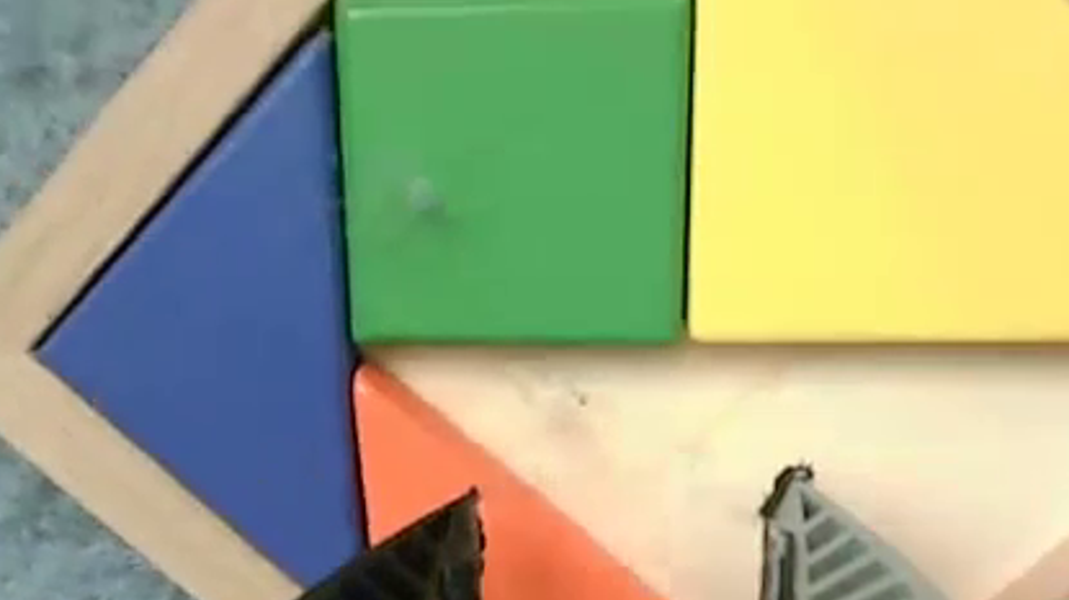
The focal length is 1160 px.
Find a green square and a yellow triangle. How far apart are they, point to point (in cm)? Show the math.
Green square: pixel (516, 163), depth ≈ 11.7 cm
Yellow triangle: pixel (933, 104), depth ≈ 11.5 cm
Offset in the image plane ≈ 4.2 cm
Depth offset = 11.7 − 11.5 = 0.2 cm
Distance = √(offset in the image plane² + depth offset²) = √(4.2² + 0.2²) = 4.2 cm
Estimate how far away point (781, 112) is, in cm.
11.5
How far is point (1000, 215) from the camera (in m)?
0.118
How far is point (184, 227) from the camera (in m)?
0.122
